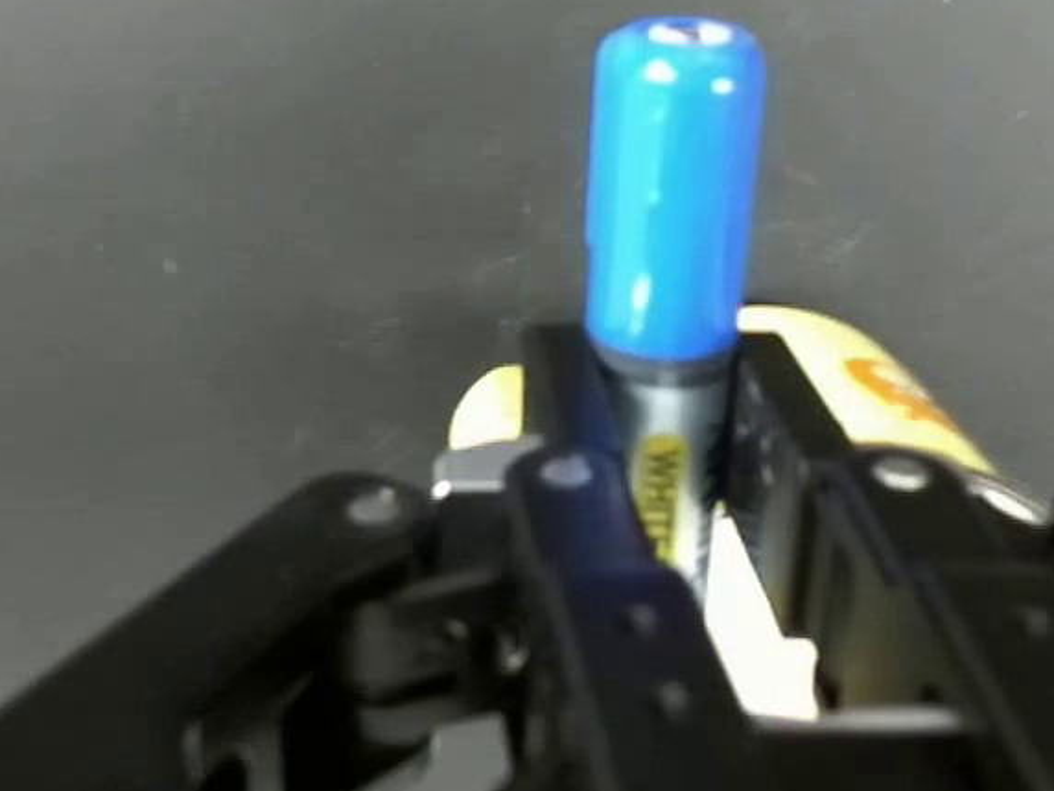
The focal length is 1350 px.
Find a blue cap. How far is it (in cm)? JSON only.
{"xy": [679, 67], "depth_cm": 14.8}
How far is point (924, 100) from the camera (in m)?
0.295
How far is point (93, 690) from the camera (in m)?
0.097
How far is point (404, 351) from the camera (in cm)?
31.3
